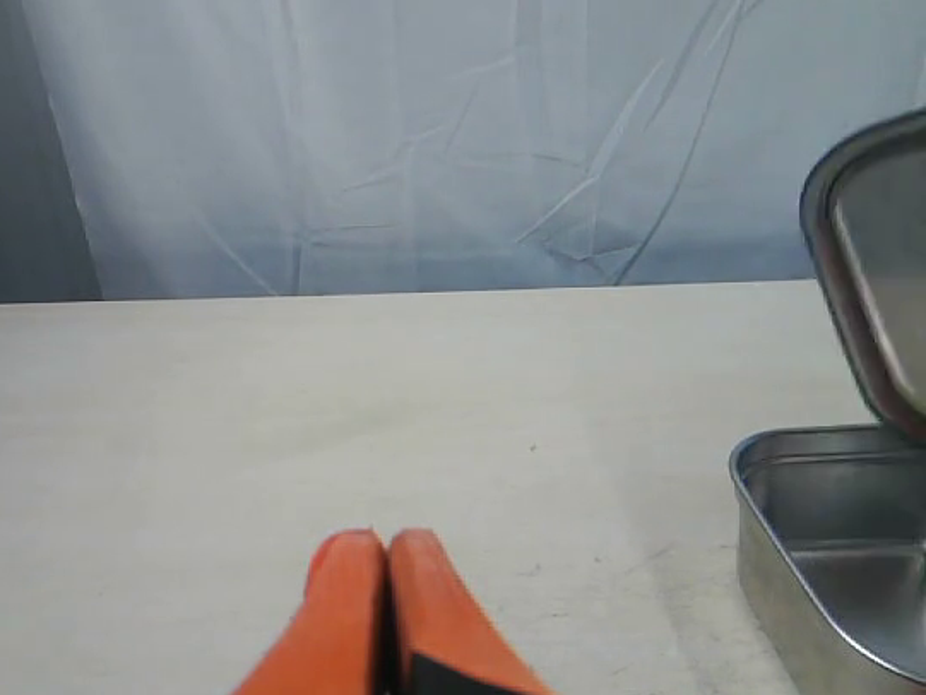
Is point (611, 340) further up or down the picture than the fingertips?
up

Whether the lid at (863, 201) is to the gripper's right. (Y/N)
Y

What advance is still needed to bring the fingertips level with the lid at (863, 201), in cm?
approx. 9.4 cm

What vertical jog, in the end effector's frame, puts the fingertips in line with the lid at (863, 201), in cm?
up by 4.1 cm

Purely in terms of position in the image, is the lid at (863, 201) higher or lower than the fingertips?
higher

